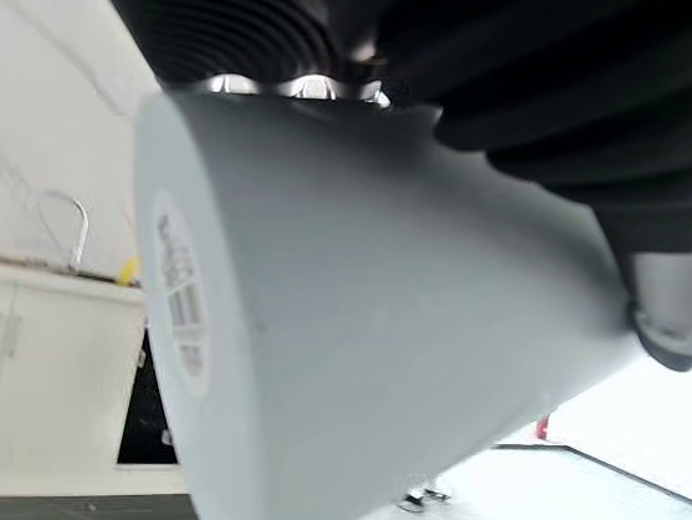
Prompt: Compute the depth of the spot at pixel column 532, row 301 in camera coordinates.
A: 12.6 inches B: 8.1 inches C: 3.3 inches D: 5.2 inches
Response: C

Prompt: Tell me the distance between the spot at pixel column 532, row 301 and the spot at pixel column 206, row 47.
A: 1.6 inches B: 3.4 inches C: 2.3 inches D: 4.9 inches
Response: B

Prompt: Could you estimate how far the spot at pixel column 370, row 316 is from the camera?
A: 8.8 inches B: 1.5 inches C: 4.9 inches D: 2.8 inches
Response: D

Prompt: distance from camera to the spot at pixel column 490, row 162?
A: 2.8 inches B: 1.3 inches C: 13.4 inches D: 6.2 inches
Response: A

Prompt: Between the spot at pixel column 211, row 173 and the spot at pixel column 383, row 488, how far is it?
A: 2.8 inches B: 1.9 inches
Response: A

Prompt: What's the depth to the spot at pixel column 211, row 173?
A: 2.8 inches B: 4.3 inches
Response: A

